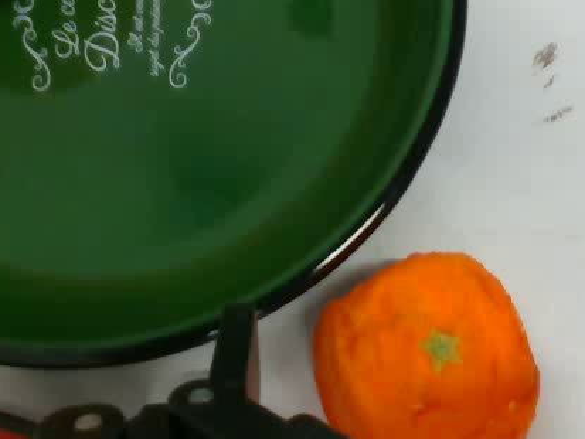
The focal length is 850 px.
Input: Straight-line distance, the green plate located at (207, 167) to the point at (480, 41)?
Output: 97mm
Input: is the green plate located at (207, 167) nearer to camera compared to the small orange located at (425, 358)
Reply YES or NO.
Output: NO
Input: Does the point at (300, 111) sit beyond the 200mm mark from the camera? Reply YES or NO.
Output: YES
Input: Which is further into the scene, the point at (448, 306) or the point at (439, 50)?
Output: the point at (439, 50)
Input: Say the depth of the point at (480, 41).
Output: 276mm
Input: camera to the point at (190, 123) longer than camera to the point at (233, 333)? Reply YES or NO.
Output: YES
